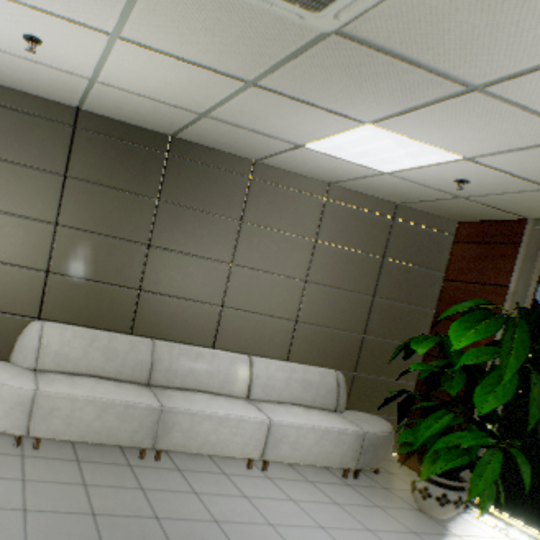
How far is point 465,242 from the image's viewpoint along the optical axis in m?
7.37

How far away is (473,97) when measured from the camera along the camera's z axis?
3643 millimetres

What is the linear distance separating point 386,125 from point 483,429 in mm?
3073

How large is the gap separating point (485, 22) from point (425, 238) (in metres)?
4.70

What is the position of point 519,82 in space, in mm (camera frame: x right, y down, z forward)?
(1330, -1005, 3363)

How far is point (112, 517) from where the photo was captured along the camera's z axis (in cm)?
357

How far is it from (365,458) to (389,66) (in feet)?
14.0

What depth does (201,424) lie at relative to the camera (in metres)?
5.10

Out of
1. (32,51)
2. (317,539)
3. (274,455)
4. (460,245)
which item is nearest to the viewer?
(32,51)

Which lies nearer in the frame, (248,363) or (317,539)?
(317,539)

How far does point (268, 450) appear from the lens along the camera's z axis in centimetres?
547

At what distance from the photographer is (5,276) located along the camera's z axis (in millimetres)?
4975

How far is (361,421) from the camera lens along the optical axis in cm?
638

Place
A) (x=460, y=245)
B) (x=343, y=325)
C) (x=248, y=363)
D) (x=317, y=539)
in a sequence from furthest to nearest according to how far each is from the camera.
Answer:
(x=460, y=245), (x=343, y=325), (x=248, y=363), (x=317, y=539)

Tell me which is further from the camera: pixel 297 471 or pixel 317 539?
pixel 297 471

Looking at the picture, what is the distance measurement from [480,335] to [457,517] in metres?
2.15

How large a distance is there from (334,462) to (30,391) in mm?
3390

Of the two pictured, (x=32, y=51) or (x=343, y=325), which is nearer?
(x=32, y=51)

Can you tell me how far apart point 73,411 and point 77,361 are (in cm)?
71

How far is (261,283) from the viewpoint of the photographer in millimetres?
6303

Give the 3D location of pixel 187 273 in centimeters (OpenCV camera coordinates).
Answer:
(-95, 5, 588)

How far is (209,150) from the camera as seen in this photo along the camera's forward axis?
5.92 m

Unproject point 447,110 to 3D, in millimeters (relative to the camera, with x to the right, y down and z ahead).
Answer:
(1120, -1022, 3908)
